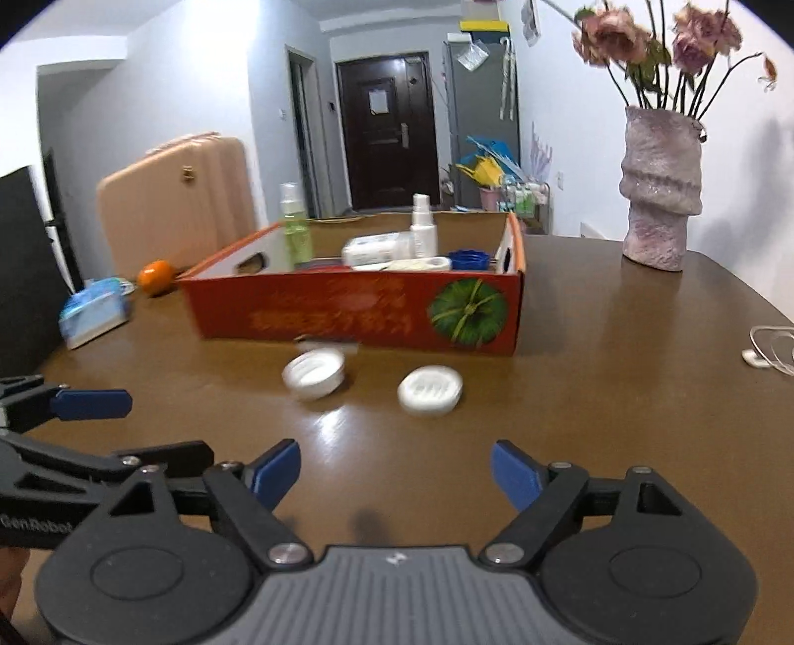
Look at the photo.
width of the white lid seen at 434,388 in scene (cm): 4.3
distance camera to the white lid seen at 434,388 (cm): 24.9
